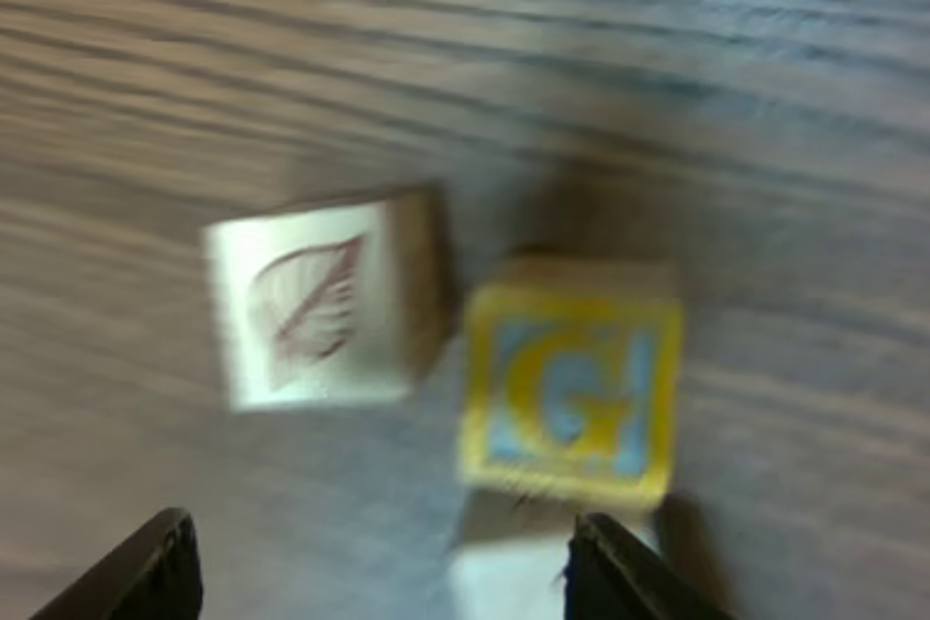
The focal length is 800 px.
Ignoring left-right and up-down, how far ahead of the fingers along the gripper's axis is the white block @ (513, 545)? (Unit: millimetres)

20mm

Relative to where the hand is now, is the white block @ (513, 545) left or right?
A: left
B: right

B

